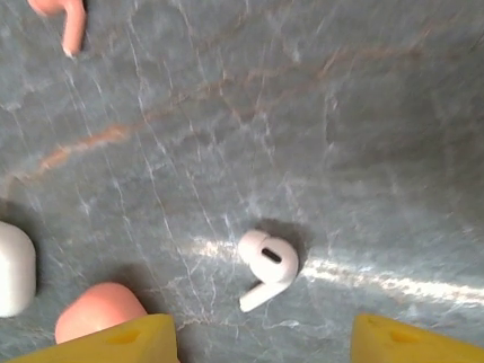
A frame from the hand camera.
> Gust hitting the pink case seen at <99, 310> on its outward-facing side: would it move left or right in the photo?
Right
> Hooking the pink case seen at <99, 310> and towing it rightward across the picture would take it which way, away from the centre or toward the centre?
Toward the centre
